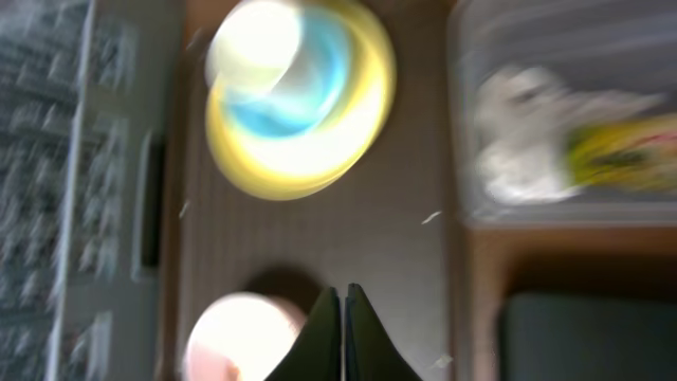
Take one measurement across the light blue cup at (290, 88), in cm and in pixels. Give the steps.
Physical size ≈ 12.4 cm
Endpoints: (249, 130), (346, 32)
Size in the image = sqrt((346 - 249)^2 + (130 - 32)^2) = 138 px
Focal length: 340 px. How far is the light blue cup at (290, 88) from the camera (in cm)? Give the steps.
Distance = focal length * physical size / size in the image = 340 * 12.4 / 138 = 30.6 cm
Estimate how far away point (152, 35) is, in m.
0.38
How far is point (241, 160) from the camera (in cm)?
34.3
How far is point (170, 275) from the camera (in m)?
0.37
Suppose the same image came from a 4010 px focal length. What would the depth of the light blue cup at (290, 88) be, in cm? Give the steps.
Distance = focal length * physical size / size in the image = 4010 * 12.4 / 138 = 360.3 cm
